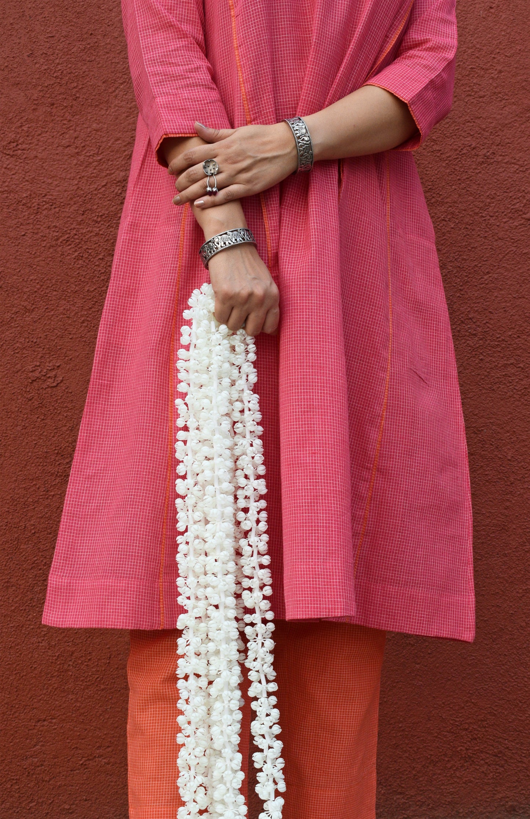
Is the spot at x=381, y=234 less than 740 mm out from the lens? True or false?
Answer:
False
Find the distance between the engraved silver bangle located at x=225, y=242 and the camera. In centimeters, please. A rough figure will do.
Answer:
Looks like 123 cm.
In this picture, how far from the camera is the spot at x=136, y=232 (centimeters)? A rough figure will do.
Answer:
Its depth is about 136 cm.
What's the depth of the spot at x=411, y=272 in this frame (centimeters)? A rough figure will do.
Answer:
It's 138 cm away.
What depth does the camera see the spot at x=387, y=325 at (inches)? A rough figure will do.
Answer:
Its depth is about 52 in.
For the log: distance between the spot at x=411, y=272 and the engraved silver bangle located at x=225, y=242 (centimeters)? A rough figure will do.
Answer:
It's about 28 cm.
